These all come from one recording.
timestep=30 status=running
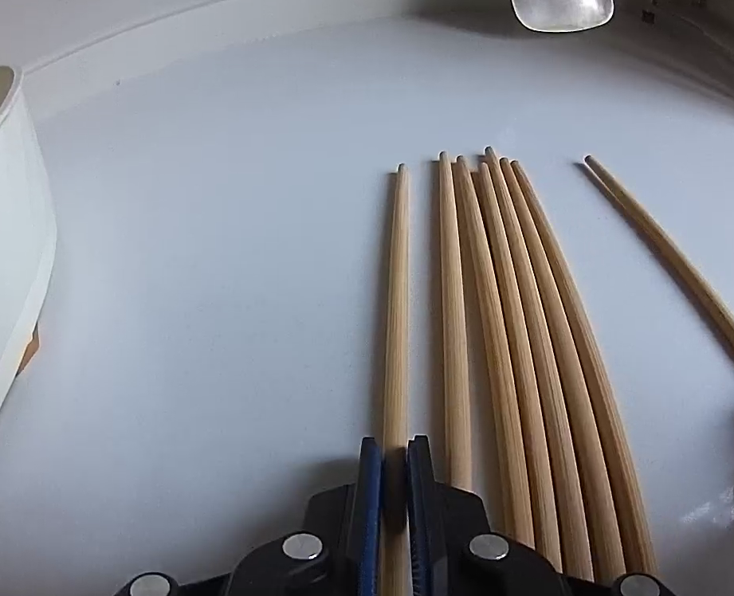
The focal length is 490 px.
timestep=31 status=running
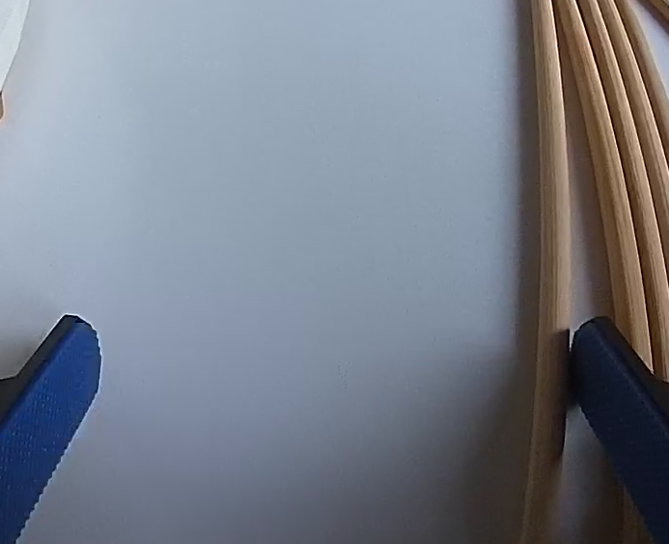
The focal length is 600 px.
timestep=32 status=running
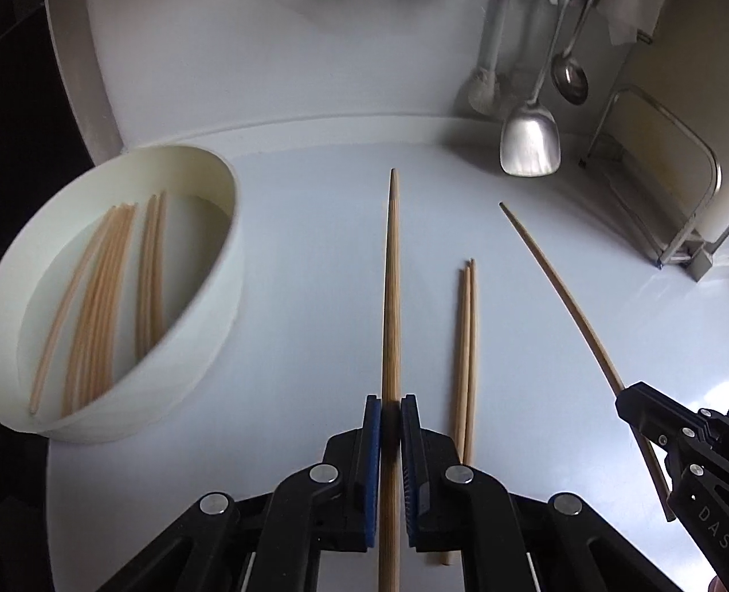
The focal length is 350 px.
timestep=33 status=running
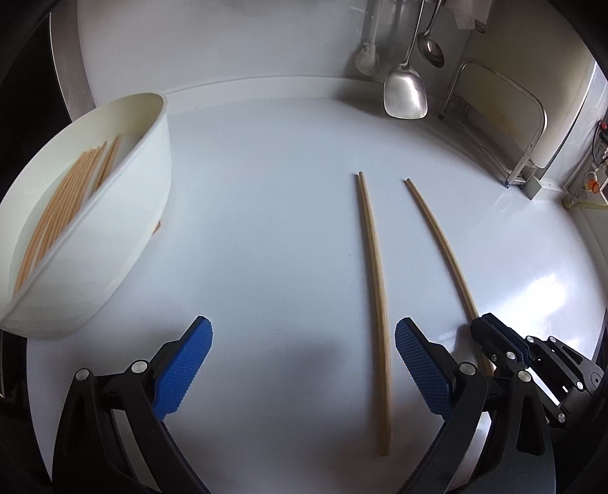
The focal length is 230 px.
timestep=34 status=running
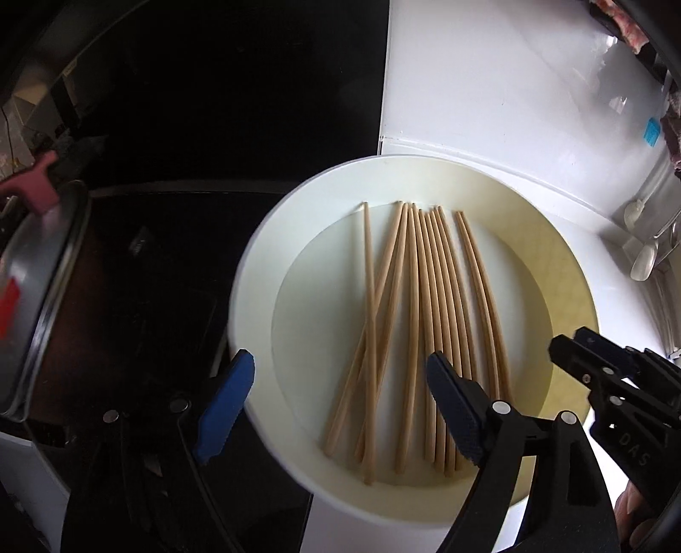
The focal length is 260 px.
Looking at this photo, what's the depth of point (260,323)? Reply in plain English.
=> 6.9 inches.
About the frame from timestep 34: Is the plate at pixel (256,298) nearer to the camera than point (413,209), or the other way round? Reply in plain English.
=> That's the plate at pixel (256,298).
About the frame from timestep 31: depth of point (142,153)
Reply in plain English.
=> Point (142,153) sits about 5.8 inches away.
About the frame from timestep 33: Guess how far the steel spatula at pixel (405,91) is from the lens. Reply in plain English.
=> Roughly 10.6 inches.
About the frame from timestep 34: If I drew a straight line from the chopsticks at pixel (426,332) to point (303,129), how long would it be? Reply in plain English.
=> Estimated: 8.8 inches.
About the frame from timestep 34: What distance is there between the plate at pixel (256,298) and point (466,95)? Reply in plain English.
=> The distance is about 12.3 inches.
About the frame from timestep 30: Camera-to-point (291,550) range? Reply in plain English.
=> I'd estimate 2.9 inches.
